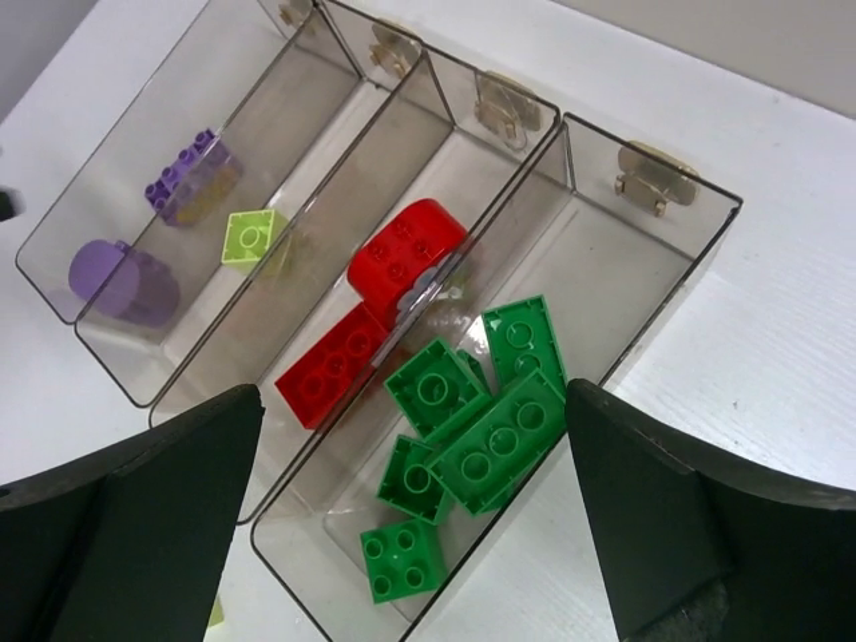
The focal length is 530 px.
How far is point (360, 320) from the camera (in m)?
0.274
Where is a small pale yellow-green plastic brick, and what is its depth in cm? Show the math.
Position in the image: (250, 230)
Opposite edges: (228, 266), (263, 211)
Size in the image = sqrt((263 - 228)^2 + (266 - 211)^2) = 65 px
True size ≈ 3.8 cm
Depth = focal length * true size / size in the image = 530 * 3.8 / 65 = 31.0 cm
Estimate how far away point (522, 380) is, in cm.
22.0
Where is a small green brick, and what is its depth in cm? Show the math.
Position in the image: (403, 554)
Opposite edges: (367, 569), (441, 550)
Size in the image = sqrt((441 - 367)^2 + (569 - 550)^2) = 76 px
True size ≈ 3.5 cm
Depth = focal length * true size / size in the image = 530 * 3.5 / 76 = 24.4 cm
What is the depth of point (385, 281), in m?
0.256
